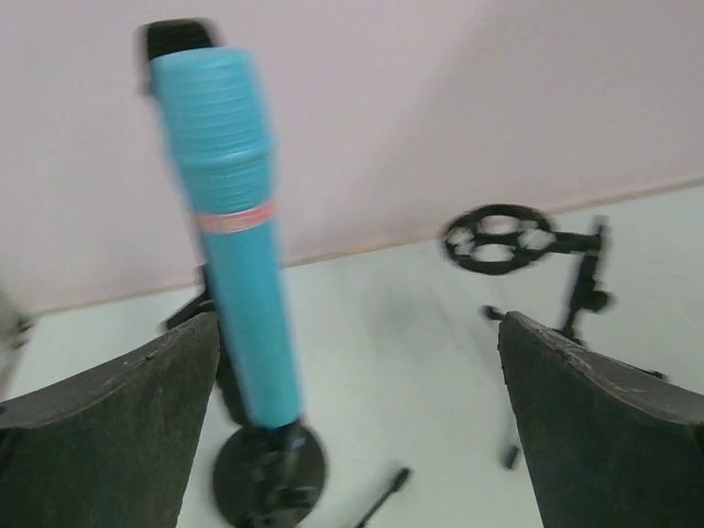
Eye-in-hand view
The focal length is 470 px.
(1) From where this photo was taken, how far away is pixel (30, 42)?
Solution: 46.0 centimetres
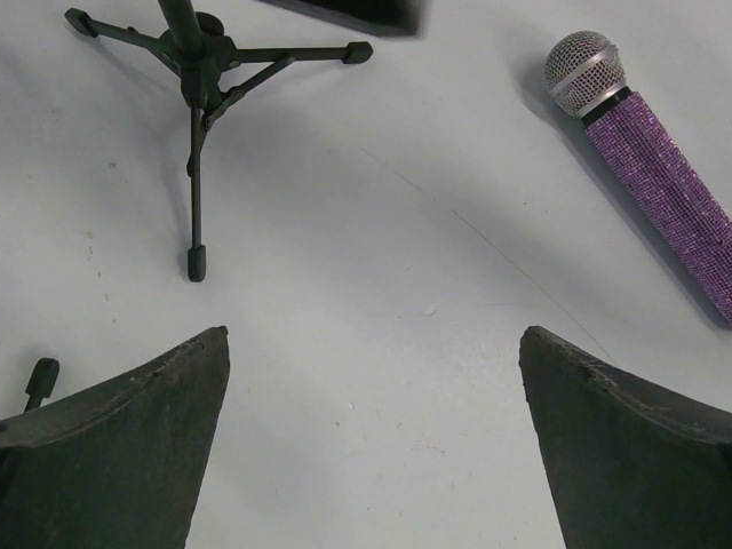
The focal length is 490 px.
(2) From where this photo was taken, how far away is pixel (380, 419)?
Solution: 30.5 centimetres
